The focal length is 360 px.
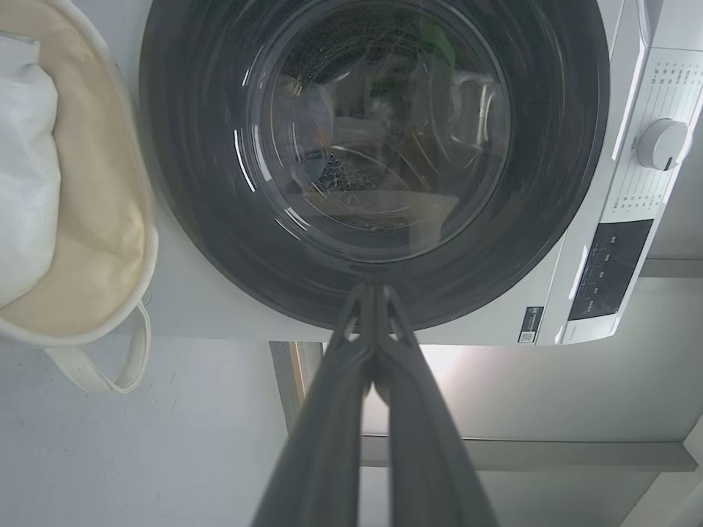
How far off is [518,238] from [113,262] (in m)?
0.464

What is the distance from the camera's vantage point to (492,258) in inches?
16.80

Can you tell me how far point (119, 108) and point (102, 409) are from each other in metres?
0.535

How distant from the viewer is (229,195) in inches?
17.18

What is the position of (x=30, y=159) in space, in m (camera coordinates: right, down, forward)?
(-0.355, -0.115, 0.414)

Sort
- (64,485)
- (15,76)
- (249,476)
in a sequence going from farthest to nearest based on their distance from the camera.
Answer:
(249,476) > (64,485) > (15,76)

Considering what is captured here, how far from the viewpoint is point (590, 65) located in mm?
325

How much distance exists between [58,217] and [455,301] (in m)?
0.490

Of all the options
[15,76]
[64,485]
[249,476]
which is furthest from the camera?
[249,476]

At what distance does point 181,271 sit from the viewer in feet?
1.807

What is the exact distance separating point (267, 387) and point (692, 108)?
1.513 metres

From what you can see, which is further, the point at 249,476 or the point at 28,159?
the point at 249,476

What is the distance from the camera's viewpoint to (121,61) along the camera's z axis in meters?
0.399

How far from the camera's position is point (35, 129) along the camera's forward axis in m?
0.408

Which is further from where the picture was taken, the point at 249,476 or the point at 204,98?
the point at 249,476

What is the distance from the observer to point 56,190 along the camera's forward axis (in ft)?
1.452

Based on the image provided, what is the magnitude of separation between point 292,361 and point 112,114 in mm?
1329

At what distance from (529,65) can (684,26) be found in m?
0.222

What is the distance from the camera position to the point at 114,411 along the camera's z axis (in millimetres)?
702

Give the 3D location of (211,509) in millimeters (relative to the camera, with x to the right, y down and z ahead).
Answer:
(-403, 711, 1078)

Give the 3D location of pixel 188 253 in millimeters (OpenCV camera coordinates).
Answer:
(-229, -14, 531)

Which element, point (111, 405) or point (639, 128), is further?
point (111, 405)

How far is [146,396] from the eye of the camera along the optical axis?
784 mm
